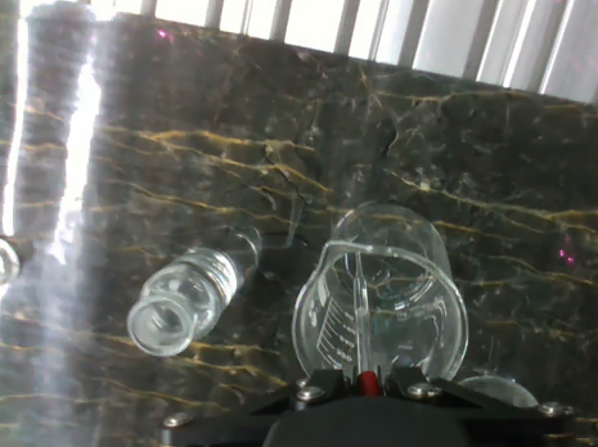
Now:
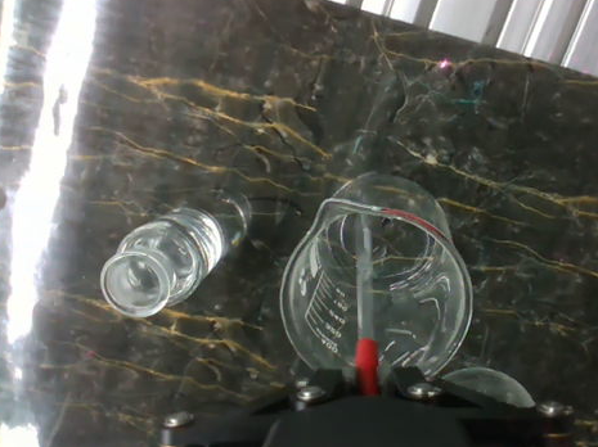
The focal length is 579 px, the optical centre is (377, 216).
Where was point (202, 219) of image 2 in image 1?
[216, 257]
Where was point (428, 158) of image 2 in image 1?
[422, 186]
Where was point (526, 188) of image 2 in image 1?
[516, 206]
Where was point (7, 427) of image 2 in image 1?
out of view
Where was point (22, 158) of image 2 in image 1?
[46, 213]
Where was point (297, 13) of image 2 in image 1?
[290, 64]
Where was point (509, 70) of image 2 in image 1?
[490, 100]
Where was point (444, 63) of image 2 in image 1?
[429, 98]
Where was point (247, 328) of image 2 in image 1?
[265, 353]
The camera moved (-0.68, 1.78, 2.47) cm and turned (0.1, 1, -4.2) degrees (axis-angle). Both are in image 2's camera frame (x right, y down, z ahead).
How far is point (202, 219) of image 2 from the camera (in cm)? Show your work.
In image 1: (216, 257)
Lens distortion: small
Corrected for the turn = (216, 257) rotated by (-0.1, -1, 4.2) degrees = (202, 246)
Shift in y = 246 - 219 = 27 px
Pixels from centre = 246 - 216 = 30 px
Depth = (focal length × move down - pixels from centre × move ahead) / shift = (579 × 1.78 - 30 × 2.47) / 27 = (1030.62 - 74.1) / 27 = 956.52 / 27 = 35.4 cm
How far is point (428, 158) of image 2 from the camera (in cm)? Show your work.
In image 1: (422, 186)
Lens distortion: small
Corrected for the turn = (422, 186) rotated by (-0.1, -1, 4.2) degrees = (414, 190)
Shift in y = 190 - 158 = 32 px
Pixels from centre = 190 - 216 = -26 px
Depth = (focal length × move down - pixels from centre × move ahead) / shift = (579 × 1.78 - (-26) × 2.47) / 32 = (1030.62 - (-64.22)) / 32 = 1094.84 / 32 = 34.2 cm
